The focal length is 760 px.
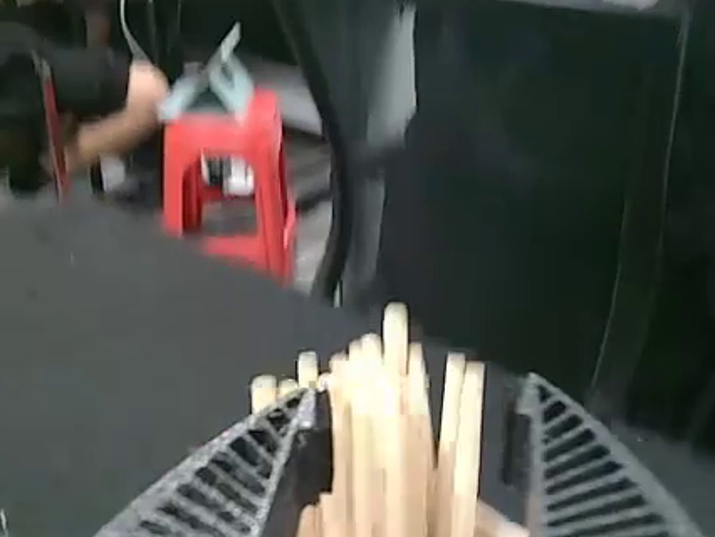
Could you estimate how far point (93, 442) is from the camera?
39.6 centimetres

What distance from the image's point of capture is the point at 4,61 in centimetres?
144.1

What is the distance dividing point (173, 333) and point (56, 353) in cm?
6.8

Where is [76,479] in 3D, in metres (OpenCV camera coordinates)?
(-0.135, 0.102, 0.374)

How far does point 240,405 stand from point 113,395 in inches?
2.79

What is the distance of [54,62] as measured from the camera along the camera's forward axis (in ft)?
4.866

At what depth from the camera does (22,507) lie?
359 millimetres

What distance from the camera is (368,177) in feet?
2.517

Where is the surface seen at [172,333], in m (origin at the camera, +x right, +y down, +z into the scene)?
(-0.116, 0.040, 0.480)

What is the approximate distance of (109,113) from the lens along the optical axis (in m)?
1.574

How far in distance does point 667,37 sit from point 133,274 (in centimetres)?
38.7

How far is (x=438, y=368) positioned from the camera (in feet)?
1.580

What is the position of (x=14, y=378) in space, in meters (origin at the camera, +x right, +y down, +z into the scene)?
(-0.195, 0.063, 0.443)

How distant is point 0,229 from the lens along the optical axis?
0.587 meters

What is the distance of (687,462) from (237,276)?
1.009ft

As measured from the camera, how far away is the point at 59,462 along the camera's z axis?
384 millimetres

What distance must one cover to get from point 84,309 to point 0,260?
0.310ft

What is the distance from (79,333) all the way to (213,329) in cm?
8.1
